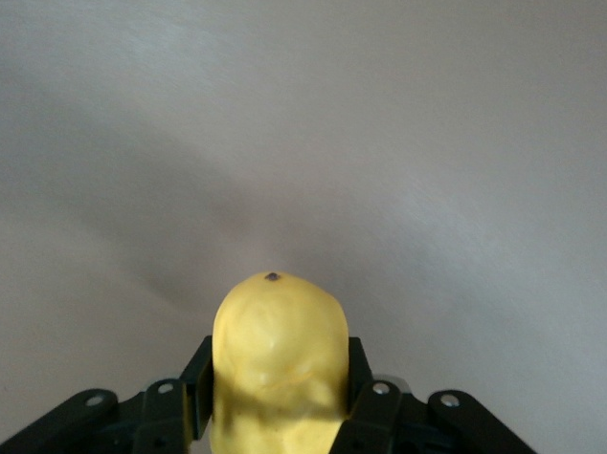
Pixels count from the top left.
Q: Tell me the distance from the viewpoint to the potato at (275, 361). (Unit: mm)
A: 114 millimetres.
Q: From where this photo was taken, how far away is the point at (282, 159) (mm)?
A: 240 millimetres.
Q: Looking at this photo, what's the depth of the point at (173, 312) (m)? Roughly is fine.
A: 0.26 metres.
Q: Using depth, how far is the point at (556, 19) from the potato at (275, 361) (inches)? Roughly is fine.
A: 10 inches.
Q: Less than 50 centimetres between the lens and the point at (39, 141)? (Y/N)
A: Y.
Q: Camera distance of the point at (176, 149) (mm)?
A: 234 millimetres.
